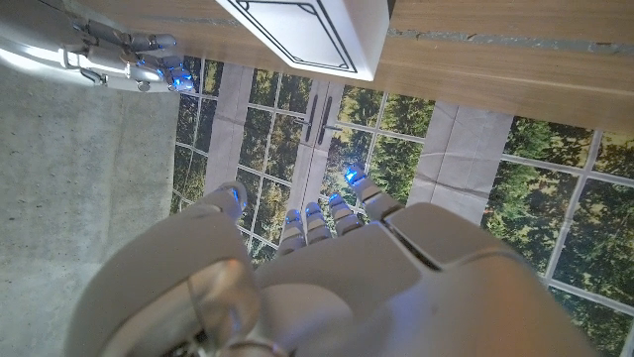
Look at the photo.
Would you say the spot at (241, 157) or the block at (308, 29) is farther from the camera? spot at (241, 157)
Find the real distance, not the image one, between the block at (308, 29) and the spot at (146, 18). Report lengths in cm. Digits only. 63.6
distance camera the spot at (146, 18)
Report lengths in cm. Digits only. 57.0
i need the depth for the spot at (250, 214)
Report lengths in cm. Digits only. 76.8
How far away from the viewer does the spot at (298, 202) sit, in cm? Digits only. 67.9
